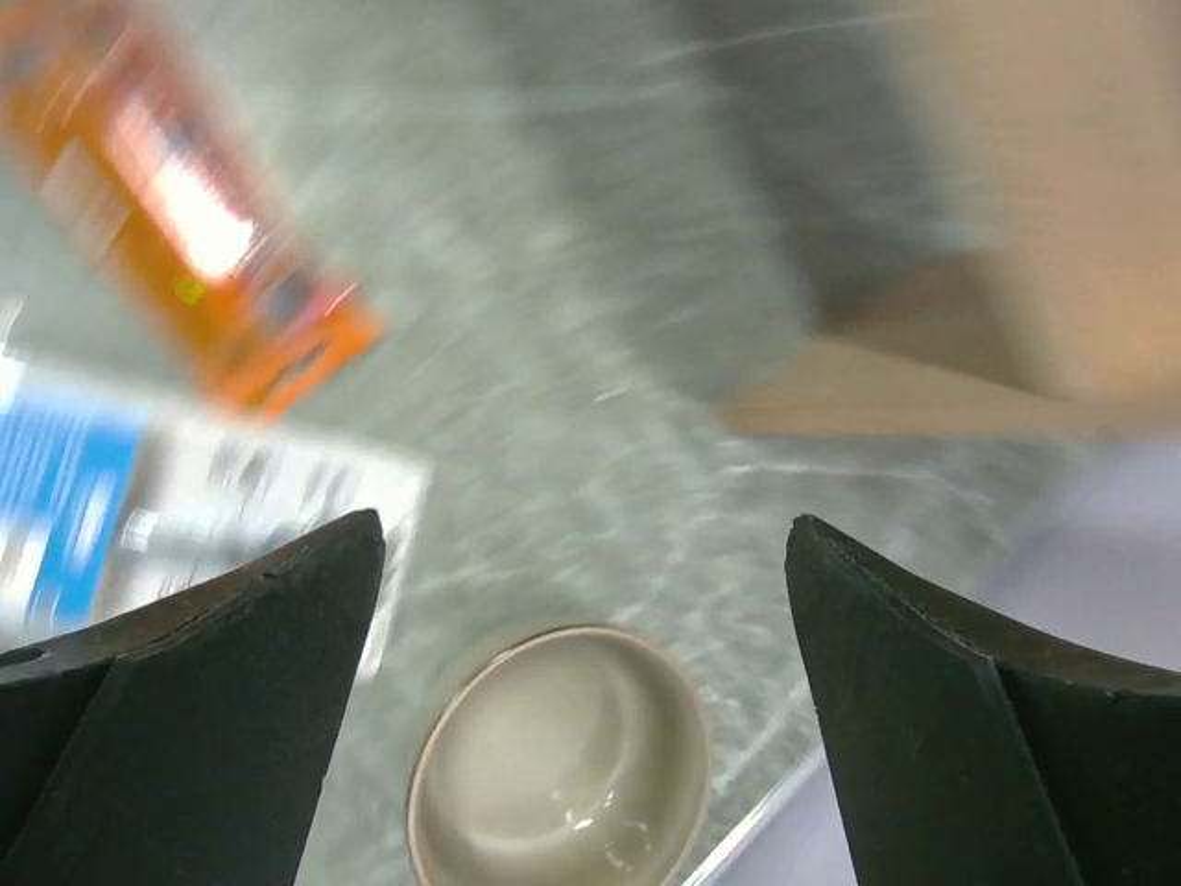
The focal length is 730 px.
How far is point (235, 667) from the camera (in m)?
0.092
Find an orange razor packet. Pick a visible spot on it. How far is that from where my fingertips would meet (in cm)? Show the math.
Where the fingertips would meet: at (578, 529), depth ≈ 14.9 cm
Orange razor packet: at (124, 152), depth ≈ 29.0 cm
Forward = object depth - fingertip depth = 29.0 - 14.9 = 14.1 cm
Right of the fingertips ≈ -18.8 cm
Down from the fingertips ≈ -13.4 cm
Total distance = sqrt(forward^2 + right^2 + down^2) = sqrt(14.1^2 + (-18.8)^2 + (-13.4)^2) = 27.1 cm
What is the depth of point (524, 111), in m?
0.369
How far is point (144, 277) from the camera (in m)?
0.293
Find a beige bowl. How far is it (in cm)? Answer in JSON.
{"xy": [563, 766], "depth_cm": 37.4}
